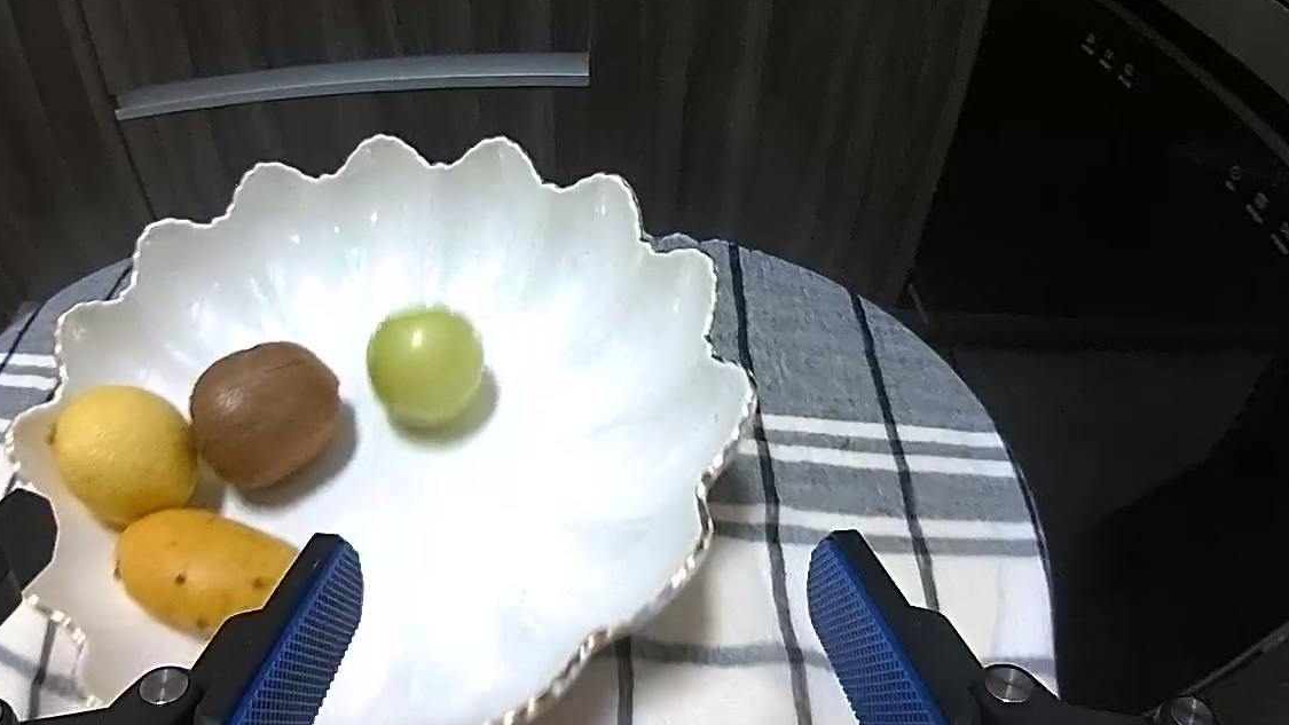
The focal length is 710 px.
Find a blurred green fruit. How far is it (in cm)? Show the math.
Pixel: (423, 364)
Endpoints: (373, 389), (484, 358)
Apparent size = √((484 - 373)² + (389 - 358)²) = 115 px
Actual size ≈ 4.7 cm
Depth = focal length × actual size / apparent size = 710 × 4.7 / 115 = 29.0 cm
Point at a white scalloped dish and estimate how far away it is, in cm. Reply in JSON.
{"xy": [573, 569], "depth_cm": 24.3}
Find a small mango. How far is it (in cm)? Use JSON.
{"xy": [202, 569], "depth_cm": 20.2}
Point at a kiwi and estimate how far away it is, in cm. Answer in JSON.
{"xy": [266, 416], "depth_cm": 24.5}
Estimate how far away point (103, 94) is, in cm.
68.9
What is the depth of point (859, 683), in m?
0.090
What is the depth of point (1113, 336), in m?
0.430
